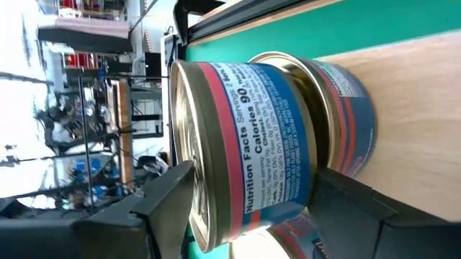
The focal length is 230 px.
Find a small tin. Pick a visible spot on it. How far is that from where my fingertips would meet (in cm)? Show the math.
Where the fingertips would meet: at (252, 168), depth ≈ 10.9 cm
Small tin: at (243, 128), depth ≈ 8.1 cm
Ahead = object depth - fingertip depth = 8.1 - 10.9 = -2.8 cm
Right of the fingertips ≈ -0.6 cm
Down from the fingertips ≈ -1.9 cm
Distance = √(ahead² + right² + down²) = √((-2.8)² + (-0.6)² + (-1.9)²) = 3.4 cm
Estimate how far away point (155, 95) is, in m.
1.942
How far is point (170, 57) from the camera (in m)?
0.499
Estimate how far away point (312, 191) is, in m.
0.093
